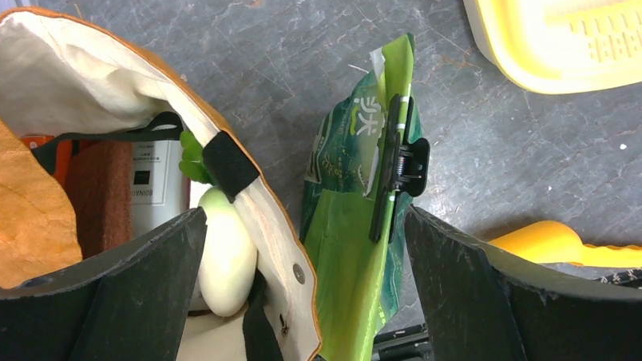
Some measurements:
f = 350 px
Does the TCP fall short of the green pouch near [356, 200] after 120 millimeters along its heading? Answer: No.
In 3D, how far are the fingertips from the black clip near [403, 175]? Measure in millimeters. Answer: About 92 millimeters.
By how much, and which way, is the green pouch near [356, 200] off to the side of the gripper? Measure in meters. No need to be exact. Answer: 0.04 meters right.
